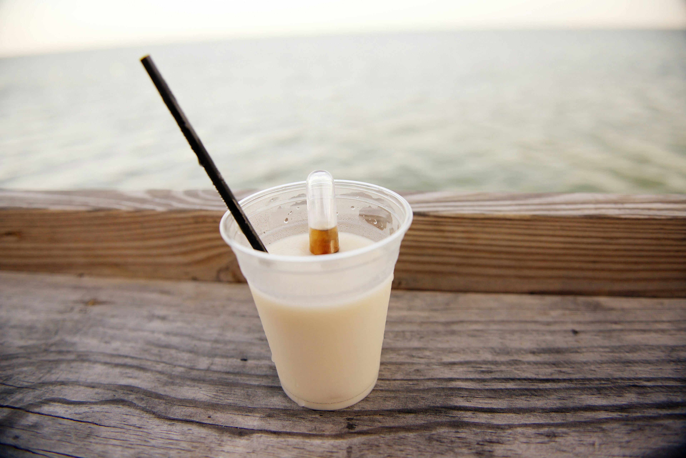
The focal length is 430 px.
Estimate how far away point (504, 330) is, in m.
0.305
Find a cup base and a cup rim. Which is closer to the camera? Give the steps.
Cup base: pixel (331, 404), depth ≈ 24.9 cm
Cup rim: pixel (319, 256), depth ≈ 19.5 cm
Compare the depths: 19.5 < 24.9
Closer to the camera: cup rim
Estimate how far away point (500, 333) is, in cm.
30.0
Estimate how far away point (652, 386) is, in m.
0.255
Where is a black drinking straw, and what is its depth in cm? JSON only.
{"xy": [202, 154], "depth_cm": 20.5}
